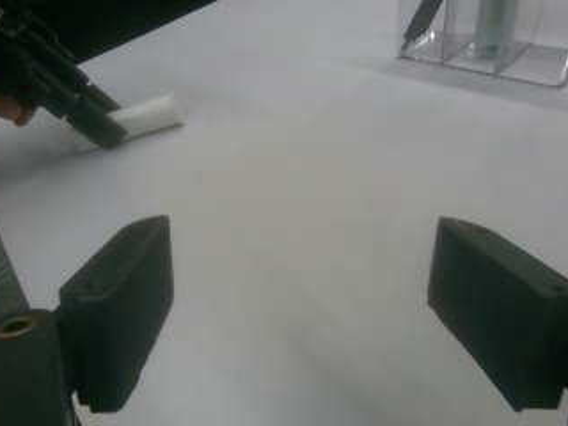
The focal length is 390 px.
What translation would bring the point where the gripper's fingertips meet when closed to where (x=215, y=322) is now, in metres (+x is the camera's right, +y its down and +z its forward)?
(-0.036, 0.043, 0.068)

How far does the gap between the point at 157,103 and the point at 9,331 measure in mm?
276

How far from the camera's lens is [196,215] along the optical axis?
0.235m

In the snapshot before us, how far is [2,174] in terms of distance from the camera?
12.08 inches

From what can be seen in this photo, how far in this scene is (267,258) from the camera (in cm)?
20.3

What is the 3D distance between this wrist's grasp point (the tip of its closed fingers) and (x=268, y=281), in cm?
8.4

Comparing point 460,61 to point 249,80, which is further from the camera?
point 249,80

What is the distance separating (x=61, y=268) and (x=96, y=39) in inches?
44.54

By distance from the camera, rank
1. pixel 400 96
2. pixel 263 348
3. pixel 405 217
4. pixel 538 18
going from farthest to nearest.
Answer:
1. pixel 400 96
2. pixel 538 18
3. pixel 405 217
4. pixel 263 348

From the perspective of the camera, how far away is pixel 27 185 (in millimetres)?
290

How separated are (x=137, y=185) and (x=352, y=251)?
15.9cm

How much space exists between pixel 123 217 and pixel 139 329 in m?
0.186

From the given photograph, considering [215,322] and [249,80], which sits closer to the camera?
[215,322]

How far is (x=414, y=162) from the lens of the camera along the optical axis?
23.7 centimetres

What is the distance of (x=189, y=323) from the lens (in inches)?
7.16

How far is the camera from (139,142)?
0.306m

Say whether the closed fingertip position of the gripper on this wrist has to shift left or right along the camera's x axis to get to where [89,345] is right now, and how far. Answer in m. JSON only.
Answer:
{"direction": "left", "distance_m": 0.036}

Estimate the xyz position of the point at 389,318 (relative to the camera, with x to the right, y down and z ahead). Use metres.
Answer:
(0.045, 0.046, 0.169)

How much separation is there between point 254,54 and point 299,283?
0.936 ft

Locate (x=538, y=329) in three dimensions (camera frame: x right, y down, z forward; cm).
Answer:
(4.5, 2.0, 6.9)

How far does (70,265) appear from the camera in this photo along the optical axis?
22.2 cm

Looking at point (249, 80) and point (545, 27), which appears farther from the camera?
point (249, 80)

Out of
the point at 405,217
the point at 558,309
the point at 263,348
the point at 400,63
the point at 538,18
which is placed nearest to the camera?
the point at 558,309

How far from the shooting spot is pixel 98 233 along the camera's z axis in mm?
237

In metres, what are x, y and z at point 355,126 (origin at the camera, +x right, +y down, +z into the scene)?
(0.050, -0.060, 0.273)

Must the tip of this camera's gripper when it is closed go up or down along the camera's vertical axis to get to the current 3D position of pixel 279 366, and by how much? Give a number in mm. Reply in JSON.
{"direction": "down", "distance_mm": 56}

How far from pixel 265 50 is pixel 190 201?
0.222 m
